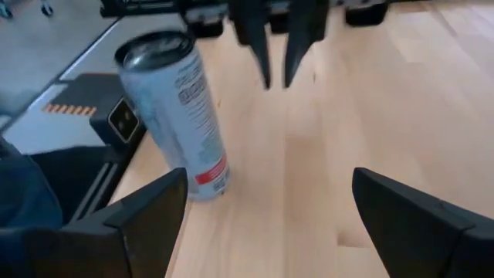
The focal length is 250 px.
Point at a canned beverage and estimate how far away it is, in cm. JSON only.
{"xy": [158, 60], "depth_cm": 15.7}
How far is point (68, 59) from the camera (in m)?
1.999
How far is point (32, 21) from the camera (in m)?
2.690
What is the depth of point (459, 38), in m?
0.422
